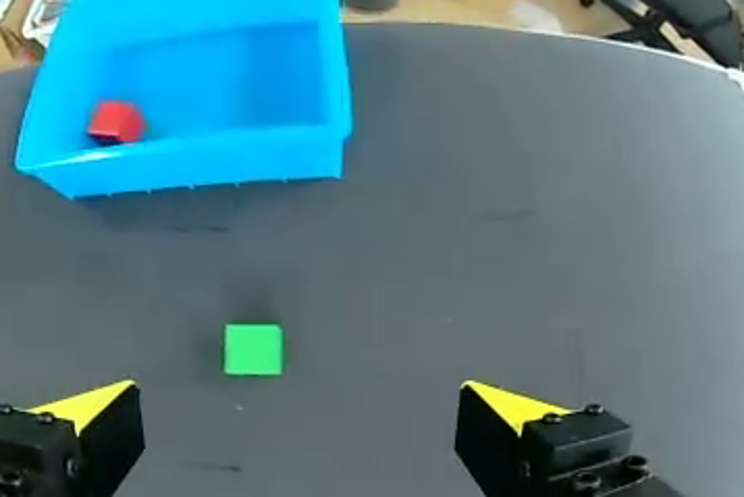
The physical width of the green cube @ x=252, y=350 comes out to 0.035 m.
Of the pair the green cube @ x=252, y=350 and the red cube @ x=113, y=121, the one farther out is the red cube.
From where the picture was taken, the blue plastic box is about 0.265 m away.
